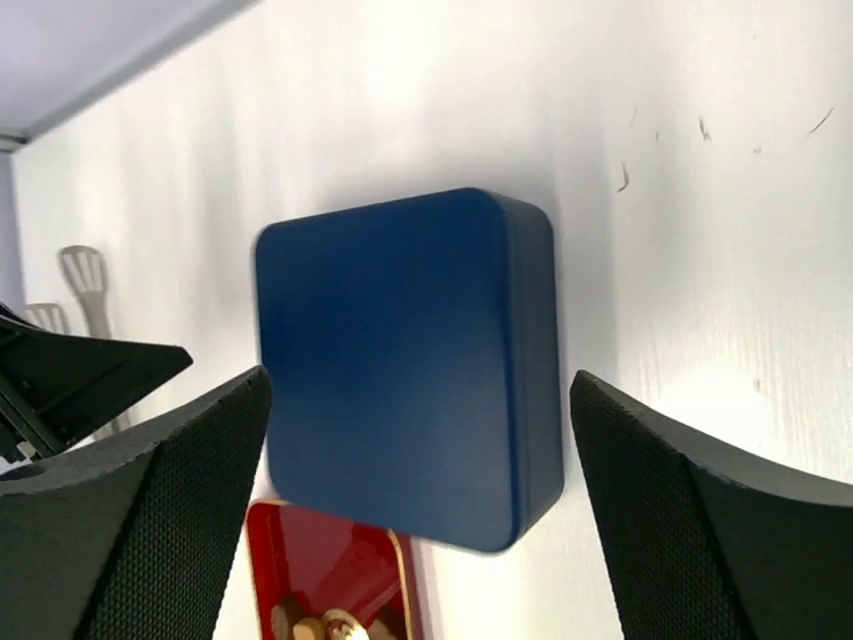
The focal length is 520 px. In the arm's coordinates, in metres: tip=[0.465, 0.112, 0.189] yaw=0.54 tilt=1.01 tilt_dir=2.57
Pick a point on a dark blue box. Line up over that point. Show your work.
Dark blue box: pixel (407, 312)
Where the gripper would land: (595, 350)
Offset right in the image ≈ -0.077 m
Offset up in the image ≈ 0.019 m
Image right, in the arm's axes = (cos(yaw), sin(yaw)) = (cos(0.54), sin(0.54)) = (0.858, 0.514)
Image up, in the arm's axes = (-sin(yaw), cos(yaw)) = (-0.514, 0.858)
Move = offset right × image right + offset up × image up = -0.077 × (0.858, 0.514) + 0.019 × (-0.514, 0.858) = (-0.076, -0.023) m
Target = tip + move = (0.465, 0.112) + (-0.076, -0.023) = (0.389, 0.089) m
Distance to move = √((-0.076)² + (-0.023)²) = 0.079 m
Lined up before moving (within 0.02 m)? 0.079 ≥ 0.02, so no
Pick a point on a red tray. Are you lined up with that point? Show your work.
Red tray: pixel (336, 563)
Where the gripper would land: (595, 350)
Offset right in the image ≈ -0.201 m
Offset up in the image ≈ -0.177 m
Image right, in the arm's axes = (cos(yaw), sin(yaw)) = (cos(0.54), sin(0.54)) = (0.858, 0.514)
Image up, in the arm's axes = (-sin(yaw), cos(yaw)) = (-0.514, 0.858)
Move = offset right × image right + offset up × image up = -0.201 × (0.858, 0.514) + (-0.177) × (-0.514, 0.858) = (-0.081, -0.255) m
Target = tip + move = (0.465, 0.112) + (-0.081, -0.255) = (0.384, -0.143) m
Distance to move = √((-0.081)² + (-0.255)²) = 0.268 m
Lined up (within 0.02 m)? 0.268 ≥ 0.02, so no
